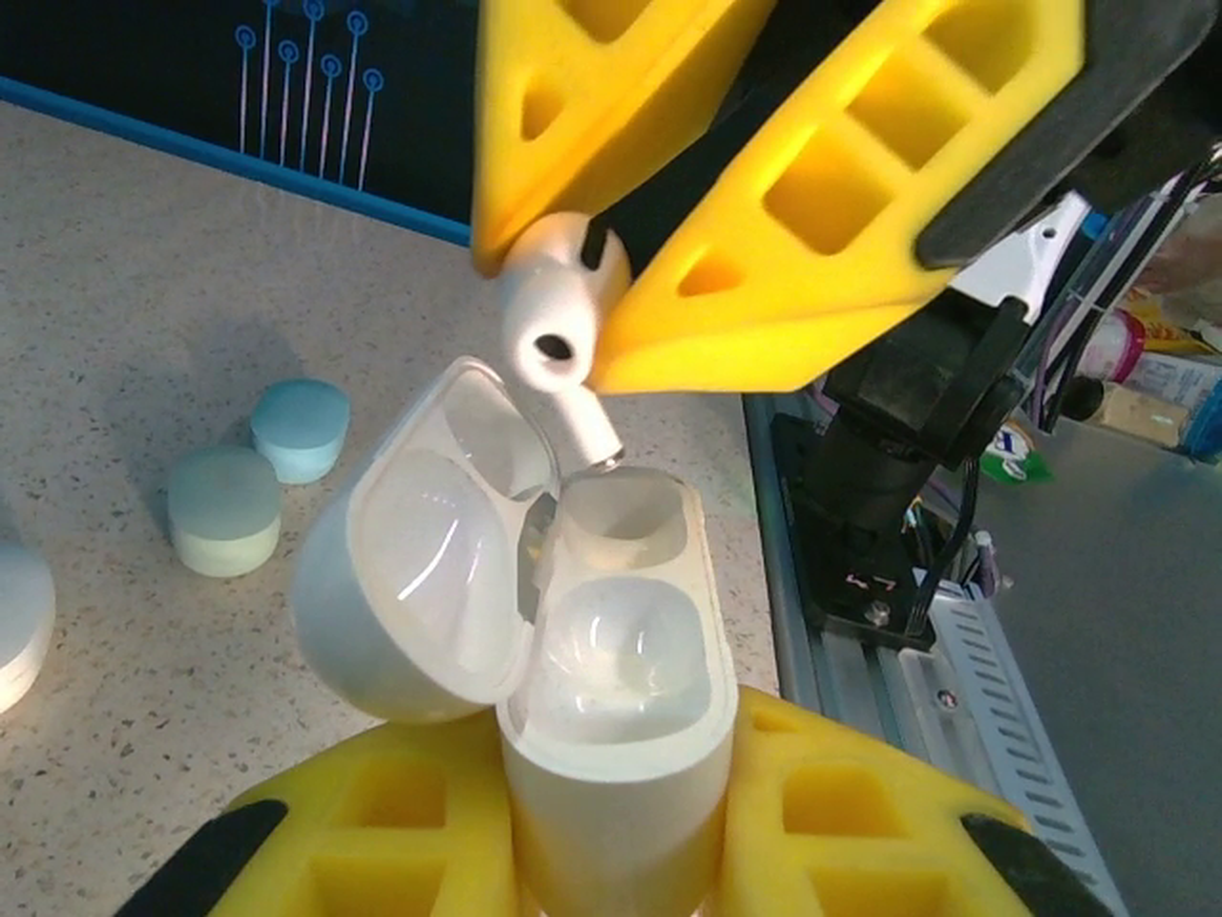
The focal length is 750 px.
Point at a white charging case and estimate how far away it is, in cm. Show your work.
Pixel: (447, 602)
Endpoints: (378, 448), (719, 804)
Apparent size = √((719 - 378)² + (804 - 448)²) = 493 px
Physical size ≈ 4.3 cm
Distance = focal length × physical size / apparent size = 750 × 4.3 / 493 = 6.5 cm
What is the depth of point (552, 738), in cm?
6.0
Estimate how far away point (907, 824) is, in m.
0.060
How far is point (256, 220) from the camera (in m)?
0.554
